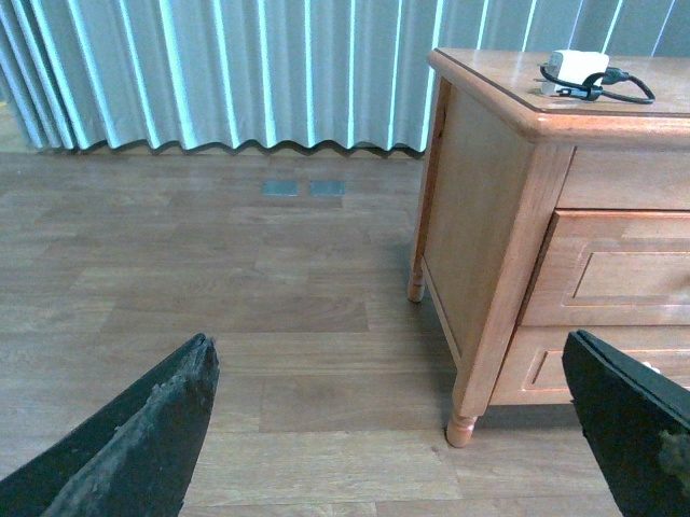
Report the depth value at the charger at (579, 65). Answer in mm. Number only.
431
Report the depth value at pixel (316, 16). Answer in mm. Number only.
1625
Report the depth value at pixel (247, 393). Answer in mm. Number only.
766
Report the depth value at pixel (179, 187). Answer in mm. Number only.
1551
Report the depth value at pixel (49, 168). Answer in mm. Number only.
1704
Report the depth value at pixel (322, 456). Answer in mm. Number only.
665
